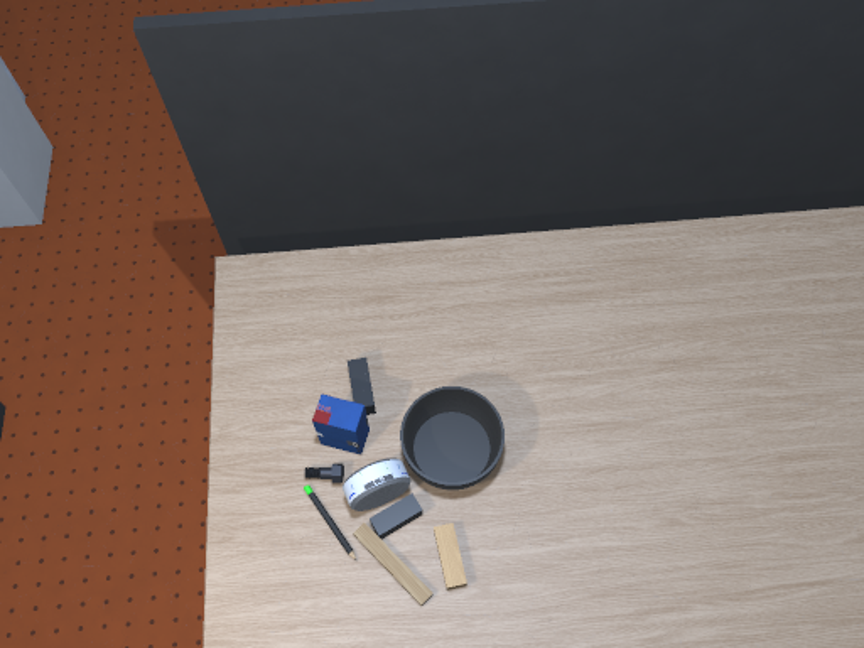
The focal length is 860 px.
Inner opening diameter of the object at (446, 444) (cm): 13 centimetres
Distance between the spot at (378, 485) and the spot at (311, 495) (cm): 12 centimetres
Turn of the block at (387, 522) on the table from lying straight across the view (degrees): 31 deg
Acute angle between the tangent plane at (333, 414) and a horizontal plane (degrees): 1 deg
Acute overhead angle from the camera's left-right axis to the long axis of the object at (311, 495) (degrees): 54 deg
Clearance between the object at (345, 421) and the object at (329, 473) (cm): 2 centimetres
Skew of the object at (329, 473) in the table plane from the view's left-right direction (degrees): 1 deg
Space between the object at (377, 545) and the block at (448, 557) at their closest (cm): 2 centimetres
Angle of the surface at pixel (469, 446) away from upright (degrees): 90 deg
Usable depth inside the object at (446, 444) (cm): 5 centimetres
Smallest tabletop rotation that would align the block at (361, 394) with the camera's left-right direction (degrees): 79 deg
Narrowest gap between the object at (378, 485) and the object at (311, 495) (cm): 3 centimetres
